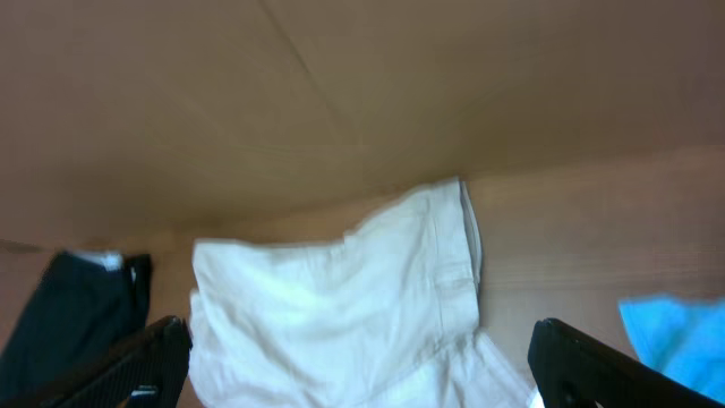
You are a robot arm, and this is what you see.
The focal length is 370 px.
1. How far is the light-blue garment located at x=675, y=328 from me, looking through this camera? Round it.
about 37 cm
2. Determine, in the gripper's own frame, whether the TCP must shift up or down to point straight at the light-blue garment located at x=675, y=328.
down
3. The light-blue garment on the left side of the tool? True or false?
false
